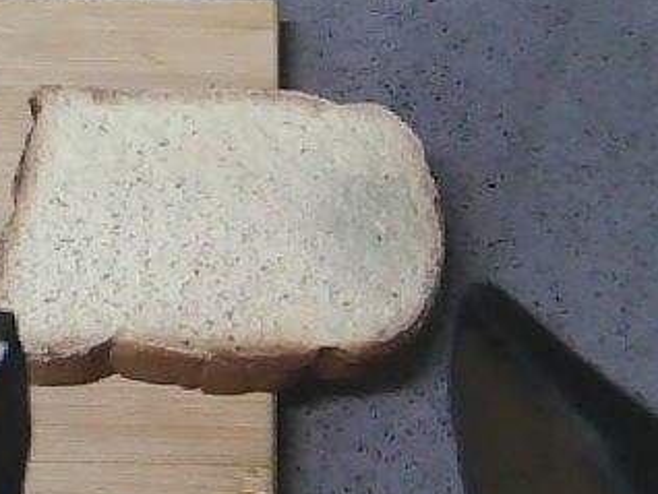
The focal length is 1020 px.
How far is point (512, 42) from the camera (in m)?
0.418
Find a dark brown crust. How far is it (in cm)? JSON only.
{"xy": [249, 368], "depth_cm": 28.9}
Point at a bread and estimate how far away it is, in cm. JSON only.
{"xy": [218, 238], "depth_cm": 31.5}
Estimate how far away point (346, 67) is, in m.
0.411
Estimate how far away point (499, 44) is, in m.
0.417
